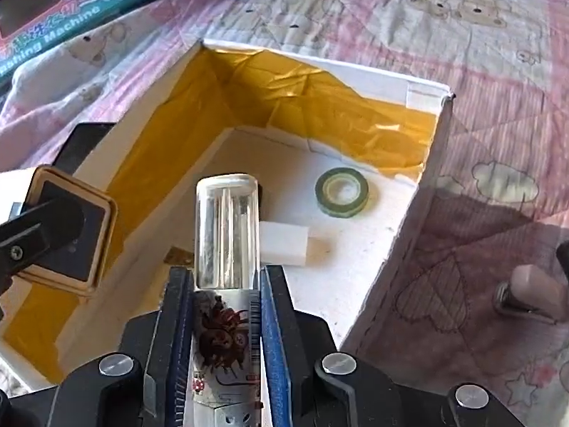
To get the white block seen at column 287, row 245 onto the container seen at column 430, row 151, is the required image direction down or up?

Up.

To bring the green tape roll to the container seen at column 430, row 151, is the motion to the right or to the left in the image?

Right.

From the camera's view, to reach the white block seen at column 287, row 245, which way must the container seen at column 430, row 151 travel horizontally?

Left.

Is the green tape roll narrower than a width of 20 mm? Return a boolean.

False

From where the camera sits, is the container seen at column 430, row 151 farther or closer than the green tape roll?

Closer.

